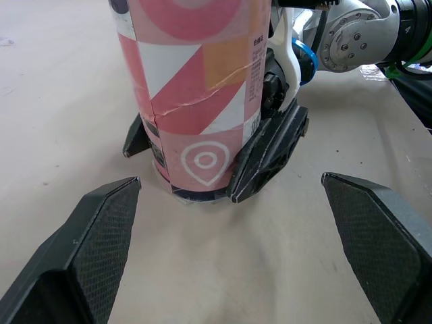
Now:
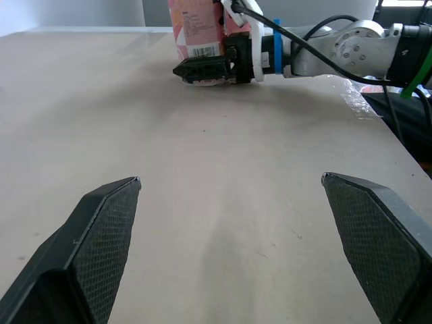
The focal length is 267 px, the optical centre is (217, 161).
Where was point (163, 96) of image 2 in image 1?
hidden
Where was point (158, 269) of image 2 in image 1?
[168, 206]
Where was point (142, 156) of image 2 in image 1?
hidden
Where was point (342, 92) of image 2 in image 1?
hidden
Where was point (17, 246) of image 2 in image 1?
[35, 182]
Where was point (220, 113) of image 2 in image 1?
hidden
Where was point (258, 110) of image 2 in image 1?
hidden
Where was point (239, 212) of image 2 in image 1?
hidden
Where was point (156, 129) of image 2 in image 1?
hidden
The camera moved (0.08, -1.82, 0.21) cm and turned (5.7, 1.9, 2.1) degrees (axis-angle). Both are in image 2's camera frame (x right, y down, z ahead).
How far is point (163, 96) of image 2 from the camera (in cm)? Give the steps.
In image 1: hidden, so can't triangulate
Depth by eye: about 36.4 cm
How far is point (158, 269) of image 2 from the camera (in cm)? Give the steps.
In image 1: (168, 206)
Lens distortion: small
With the camera's turn undone = (168, 206) rotated by (-5.7, -1.9, -2.1) degrees = (160, 236)
Shift in y = 236 - 269 = -33 px
Pixels from centre = 236 - 161 = 75 px
Depth = (focal length * move down - pixels from centre * move ahead) / shift = (267 * (-1.82) - 75 * 0.21) / (-33) = (-485.94 - 15.75) / (-33) = -501.69 / (-33) = 15.2 cm
